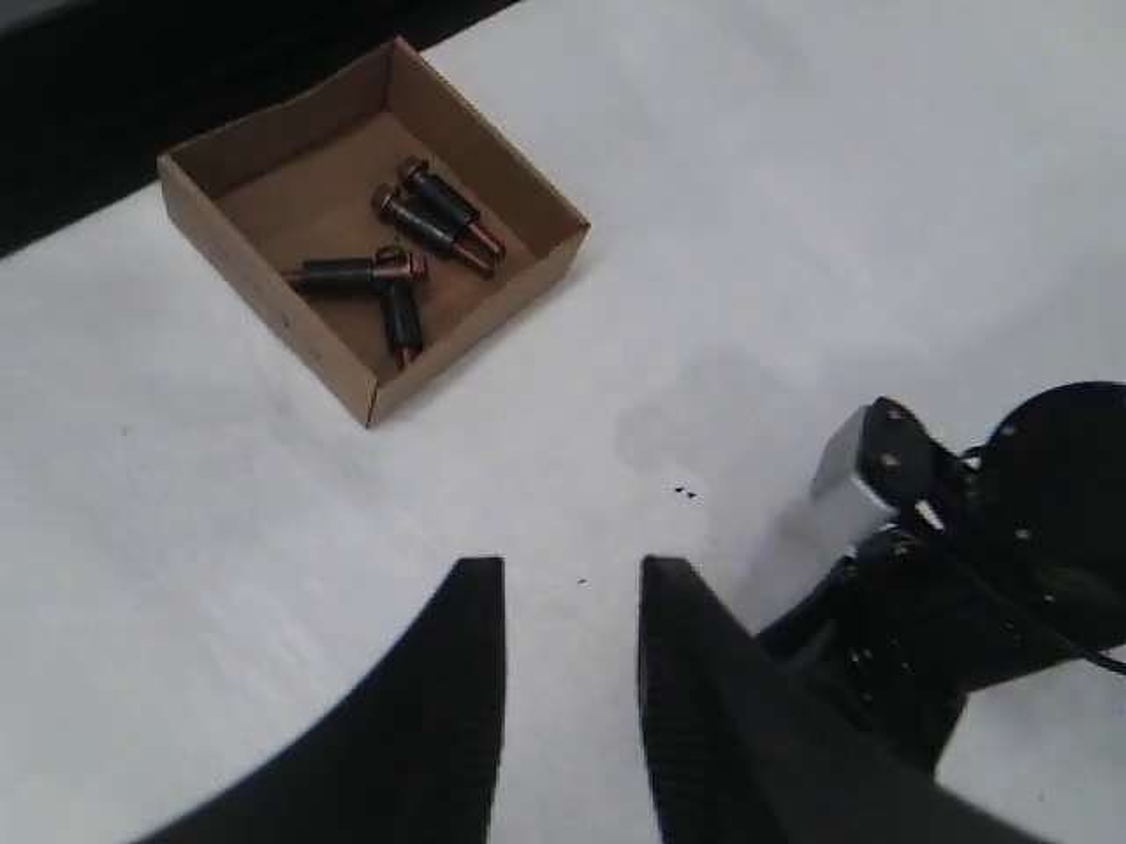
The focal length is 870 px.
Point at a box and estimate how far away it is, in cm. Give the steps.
Location: (461, 326)
Opposite edges: (273, 107), (486, 336)
Apparent span = sqrt((486 - 273)^2 + (336 - 107)^2) = 313 px
Real span: about 15.7 cm
Depth = focal length * real span / apparent span = 870 * 15.7 / 313 = 43.6 cm
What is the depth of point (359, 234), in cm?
47.3
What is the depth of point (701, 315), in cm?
51.6
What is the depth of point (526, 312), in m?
0.48
